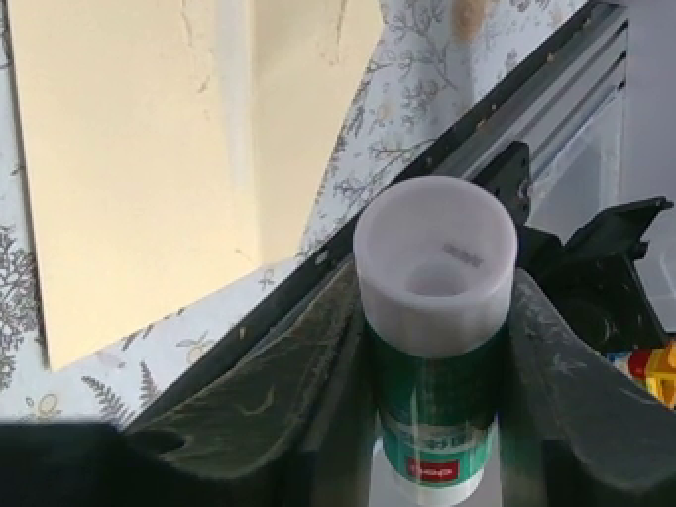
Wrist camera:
camera depth of the spot at pixel (28,208): 303 mm
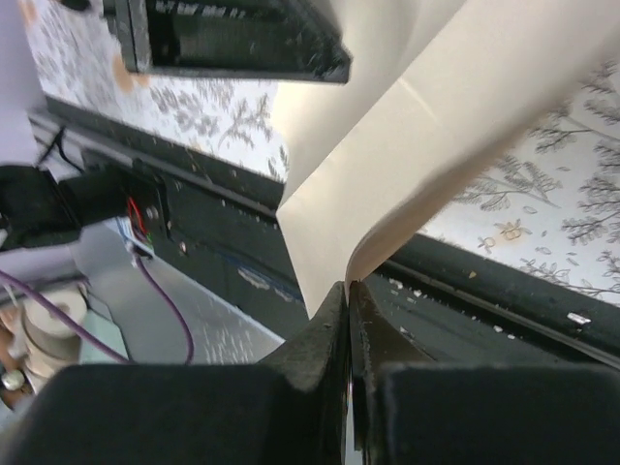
camera depth of the spot at pixel (240,332): 476 mm
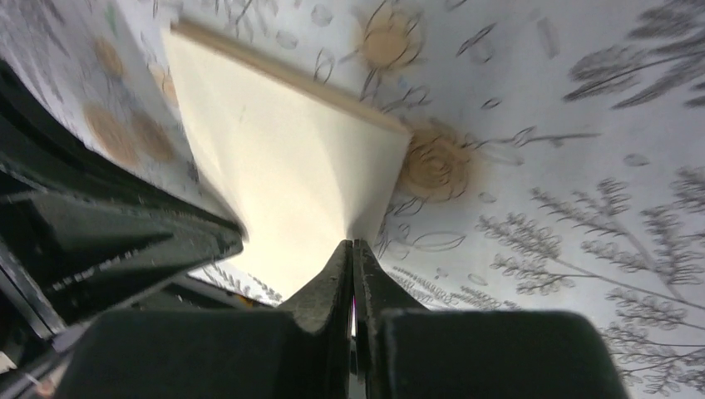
camera depth of the spot at pixel (399,153): 115 mm
